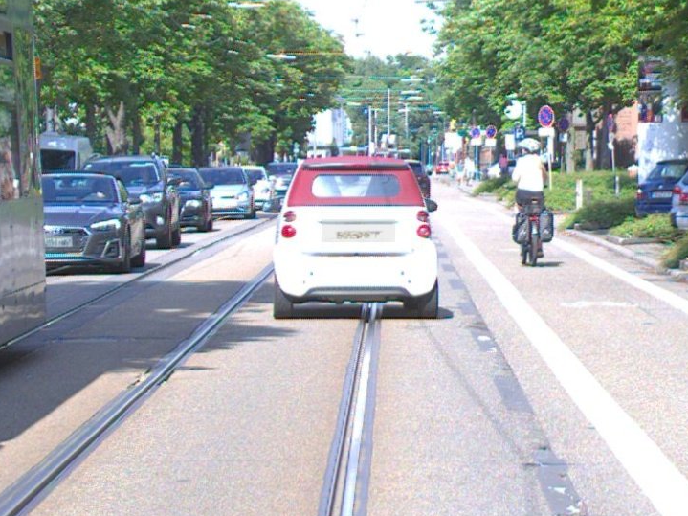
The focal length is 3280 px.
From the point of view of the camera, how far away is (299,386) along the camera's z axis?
855 inches

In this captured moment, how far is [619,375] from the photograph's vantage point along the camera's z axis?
2345cm

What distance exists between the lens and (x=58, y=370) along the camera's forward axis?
78.6 feet

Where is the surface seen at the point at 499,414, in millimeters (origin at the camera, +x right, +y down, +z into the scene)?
(935, 935, 19715)

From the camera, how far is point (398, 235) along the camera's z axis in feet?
99.6

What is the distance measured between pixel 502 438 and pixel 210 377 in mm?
5505

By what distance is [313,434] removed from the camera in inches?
717

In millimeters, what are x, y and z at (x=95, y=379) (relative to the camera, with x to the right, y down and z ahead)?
(-1731, 838, 22837)

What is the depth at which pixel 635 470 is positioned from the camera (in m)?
16.5

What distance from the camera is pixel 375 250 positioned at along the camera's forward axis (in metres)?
30.5

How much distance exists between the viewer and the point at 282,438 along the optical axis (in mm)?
17789

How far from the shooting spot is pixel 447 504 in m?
14.5

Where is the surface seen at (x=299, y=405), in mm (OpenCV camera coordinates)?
(-268, 893, 20032)
